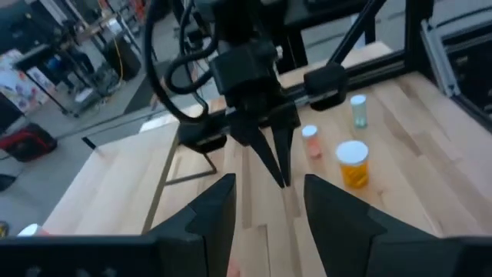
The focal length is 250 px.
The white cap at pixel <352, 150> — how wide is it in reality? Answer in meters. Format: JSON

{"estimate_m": 0.042}

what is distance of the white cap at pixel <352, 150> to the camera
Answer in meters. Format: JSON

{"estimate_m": 0.362}

